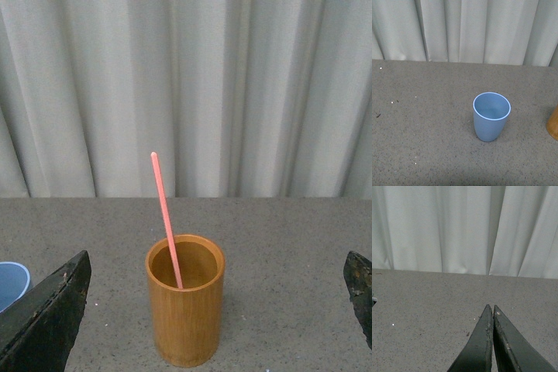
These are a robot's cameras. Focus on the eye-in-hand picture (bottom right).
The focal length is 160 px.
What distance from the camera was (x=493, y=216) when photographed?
0.546m

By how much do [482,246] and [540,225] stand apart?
216 millimetres

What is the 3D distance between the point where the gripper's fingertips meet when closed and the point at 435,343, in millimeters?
328

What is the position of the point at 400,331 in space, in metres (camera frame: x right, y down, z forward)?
(-0.167, 0.138, 0.411)

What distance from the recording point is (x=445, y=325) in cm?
43.1

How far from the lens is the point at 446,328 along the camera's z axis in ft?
1.386

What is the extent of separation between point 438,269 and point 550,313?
45.3 centimetres

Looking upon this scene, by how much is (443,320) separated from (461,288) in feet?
0.529

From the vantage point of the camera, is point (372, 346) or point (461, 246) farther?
point (461, 246)

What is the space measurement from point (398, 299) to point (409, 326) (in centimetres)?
12.8

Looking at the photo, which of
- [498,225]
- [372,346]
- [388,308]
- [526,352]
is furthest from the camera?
[498,225]

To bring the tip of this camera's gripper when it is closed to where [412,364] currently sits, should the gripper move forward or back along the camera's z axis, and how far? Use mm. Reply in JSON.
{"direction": "forward", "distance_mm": 238}

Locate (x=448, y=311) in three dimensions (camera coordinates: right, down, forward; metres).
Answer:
(-0.051, 0.100, 0.475)

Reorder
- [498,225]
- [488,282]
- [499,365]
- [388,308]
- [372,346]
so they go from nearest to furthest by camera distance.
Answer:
[499,365] < [372,346] < [388,308] < [498,225] < [488,282]

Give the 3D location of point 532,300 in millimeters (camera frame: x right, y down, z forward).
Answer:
(238, 77, 528)

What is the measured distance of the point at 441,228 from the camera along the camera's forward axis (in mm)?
576

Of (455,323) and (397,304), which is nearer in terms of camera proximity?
(455,323)

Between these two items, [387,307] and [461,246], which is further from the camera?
[461,246]

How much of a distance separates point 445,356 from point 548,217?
53.4 centimetres

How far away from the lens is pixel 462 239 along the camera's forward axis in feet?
1.934

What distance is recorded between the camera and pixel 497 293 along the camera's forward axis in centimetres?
55.9

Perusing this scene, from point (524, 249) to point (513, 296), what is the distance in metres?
0.201

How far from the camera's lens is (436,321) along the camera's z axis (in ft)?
1.450

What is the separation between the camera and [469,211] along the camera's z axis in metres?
0.529

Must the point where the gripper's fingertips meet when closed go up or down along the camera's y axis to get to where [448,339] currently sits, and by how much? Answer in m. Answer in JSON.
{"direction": "down", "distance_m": 0.135}

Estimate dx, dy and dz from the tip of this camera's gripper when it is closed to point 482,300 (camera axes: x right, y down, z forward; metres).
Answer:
(0.042, 0.052, 0.425)

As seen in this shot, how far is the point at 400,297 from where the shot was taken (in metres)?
0.526
